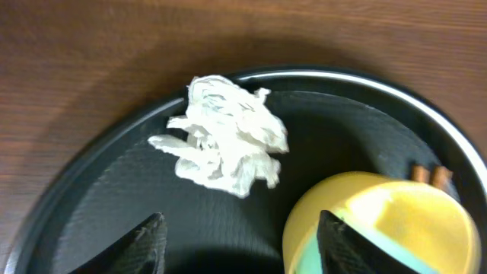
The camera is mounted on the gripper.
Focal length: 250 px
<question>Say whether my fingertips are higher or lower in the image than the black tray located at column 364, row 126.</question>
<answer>lower</answer>
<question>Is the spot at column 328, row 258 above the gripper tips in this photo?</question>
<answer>no</answer>
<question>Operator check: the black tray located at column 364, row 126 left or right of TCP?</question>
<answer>right</answer>
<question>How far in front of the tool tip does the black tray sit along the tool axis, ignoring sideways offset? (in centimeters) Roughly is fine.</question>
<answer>9</answer>
